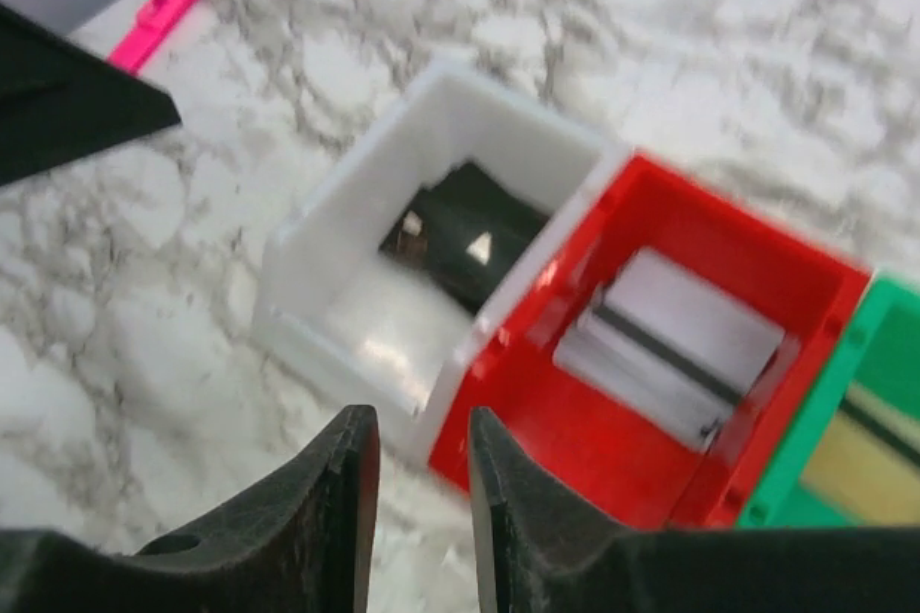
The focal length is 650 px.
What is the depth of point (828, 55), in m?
0.422
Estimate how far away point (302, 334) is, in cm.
32.9
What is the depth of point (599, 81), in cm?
43.1
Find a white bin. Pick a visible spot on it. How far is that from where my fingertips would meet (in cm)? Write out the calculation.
Where the fingertips would meet: pixel (421, 420), depth ≈ 14.9 cm
White bin: pixel (355, 320), depth ≈ 38.1 cm
Ahead = object depth - fingertip depth = 38.1 - 14.9 = 23.2 cm
Right of the fingertips ≈ -4.7 cm
Down from the fingertips ≈ -2.9 cm
Straight-line distance = √(ahead² + right² + down²) = √(23.2² + (-4.7)² + (-2.9)²) = 23.8 cm
